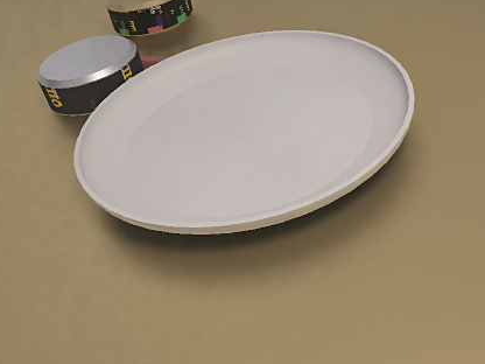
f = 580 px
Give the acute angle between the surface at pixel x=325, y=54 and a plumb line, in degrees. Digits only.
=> 61
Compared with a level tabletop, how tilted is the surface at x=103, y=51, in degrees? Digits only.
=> 0
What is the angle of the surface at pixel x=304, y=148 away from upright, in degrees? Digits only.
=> 90
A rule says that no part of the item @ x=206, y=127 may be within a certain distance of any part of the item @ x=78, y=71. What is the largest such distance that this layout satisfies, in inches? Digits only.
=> 0.4
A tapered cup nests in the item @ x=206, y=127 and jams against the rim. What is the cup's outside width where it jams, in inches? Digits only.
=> 8.8
